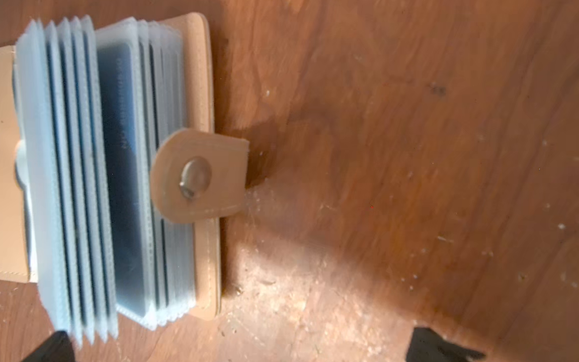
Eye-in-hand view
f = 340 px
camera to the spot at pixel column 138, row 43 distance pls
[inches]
Approximately 3.7 in

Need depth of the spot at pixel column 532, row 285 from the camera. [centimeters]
Approximately 11.0 cm

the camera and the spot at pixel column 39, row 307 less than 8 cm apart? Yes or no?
No

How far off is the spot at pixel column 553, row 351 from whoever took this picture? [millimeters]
Approximately 112 mm

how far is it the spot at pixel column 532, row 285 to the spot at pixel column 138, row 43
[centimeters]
Approximately 13.3 cm

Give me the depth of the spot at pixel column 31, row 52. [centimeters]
Approximately 9.1 cm

